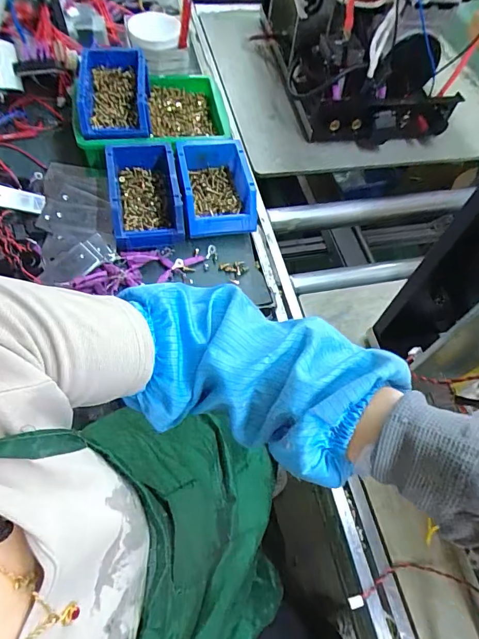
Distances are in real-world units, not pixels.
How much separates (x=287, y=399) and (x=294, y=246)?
2.730 feet

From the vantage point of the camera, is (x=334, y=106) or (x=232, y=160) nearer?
(x=232, y=160)

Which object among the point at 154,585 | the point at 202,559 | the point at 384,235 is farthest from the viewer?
the point at 384,235

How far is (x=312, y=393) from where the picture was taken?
0.863ft

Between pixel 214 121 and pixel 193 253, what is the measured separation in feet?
0.975

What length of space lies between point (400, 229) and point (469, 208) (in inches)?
30.54

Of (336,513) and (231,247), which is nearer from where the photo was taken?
(336,513)

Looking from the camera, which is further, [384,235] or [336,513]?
[384,235]

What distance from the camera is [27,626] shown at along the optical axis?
0.204 meters

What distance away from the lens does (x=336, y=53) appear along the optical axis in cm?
81.4

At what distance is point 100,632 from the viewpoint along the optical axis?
24.4cm

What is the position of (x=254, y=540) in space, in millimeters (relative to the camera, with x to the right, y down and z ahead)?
(20, 298, 554)

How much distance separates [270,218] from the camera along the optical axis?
2.462 feet

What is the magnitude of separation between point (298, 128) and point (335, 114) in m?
0.088

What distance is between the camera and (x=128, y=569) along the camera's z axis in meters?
0.270

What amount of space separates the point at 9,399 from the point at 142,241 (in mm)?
424

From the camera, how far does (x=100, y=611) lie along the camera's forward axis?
9.75 inches

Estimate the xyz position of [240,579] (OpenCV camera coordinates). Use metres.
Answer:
(0.002, 0.326, 0.515)

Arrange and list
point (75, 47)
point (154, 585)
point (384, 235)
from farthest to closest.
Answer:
point (384, 235) → point (75, 47) → point (154, 585)

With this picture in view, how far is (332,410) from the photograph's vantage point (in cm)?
25.6

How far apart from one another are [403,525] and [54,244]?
596mm

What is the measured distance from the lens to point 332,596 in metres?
0.923

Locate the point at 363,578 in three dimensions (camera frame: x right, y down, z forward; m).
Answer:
(0.139, 0.290, 0.460)
